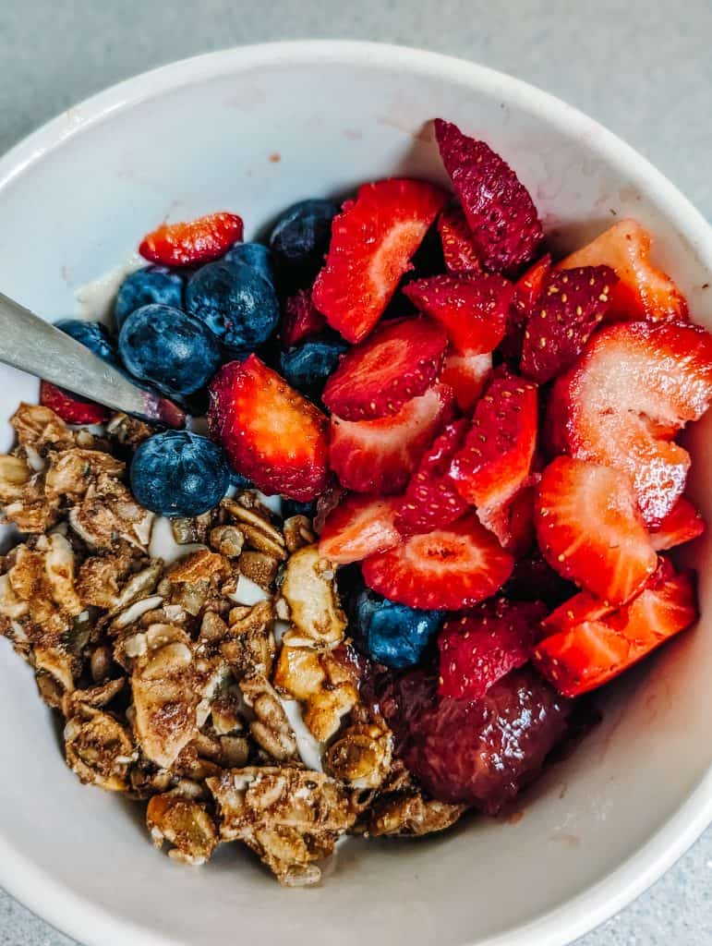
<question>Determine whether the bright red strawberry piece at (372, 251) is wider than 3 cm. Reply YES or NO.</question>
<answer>NO</answer>
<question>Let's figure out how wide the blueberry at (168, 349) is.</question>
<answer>1.7 cm</answer>
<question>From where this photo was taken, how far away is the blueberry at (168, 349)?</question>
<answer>20.5 cm</answer>
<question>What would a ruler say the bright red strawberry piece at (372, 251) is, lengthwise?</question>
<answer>2.8 cm</answer>
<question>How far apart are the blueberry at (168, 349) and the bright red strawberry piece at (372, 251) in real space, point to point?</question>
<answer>3.8 cm</answer>
